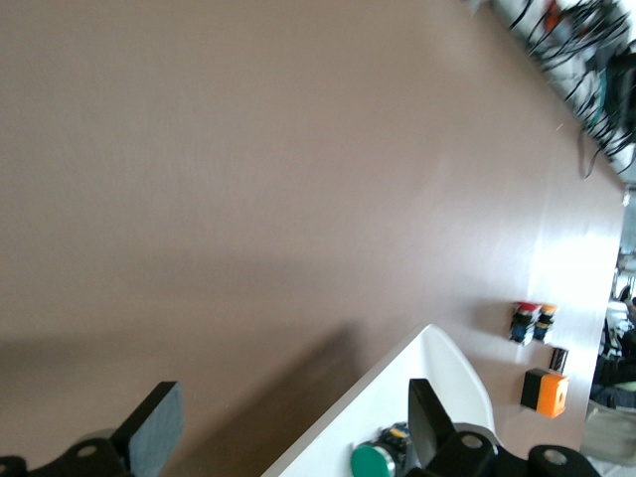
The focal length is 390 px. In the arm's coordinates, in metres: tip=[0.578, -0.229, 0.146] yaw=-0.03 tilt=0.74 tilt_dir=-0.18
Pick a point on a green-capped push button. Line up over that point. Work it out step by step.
Green-capped push button: pixel (372, 461)
Going straight down, the gripper lands at: (165, 302)
Offset right in the image ≈ 0.130 m
Offset up in the image ≈ -0.155 m
Image right, in the arm's axes = (cos(yaw), sin(yaw)) = (cos(-0.03), sin(-0.03)) = (1.000, -0.030)
Image up, in the arm's axes = (-sin(yaw), cos(yaw)) = (0.030, 1.000)
Move = offset right · image right + offset up · image up = 0.130 · (1.000, -0.030) + (-0.155) · (0.030, 1.000) = (0.125, -0.159) m
Target = tip + move = (0.578, -0.229) + (0.125, -0.159) = (0.703, -0.388) m
Length of the move = √(0.125² + (-0.159)²) = 0.202 m
Lined up to begin with (within 0.02 m)? 0.202 ≥ 0.02, so no
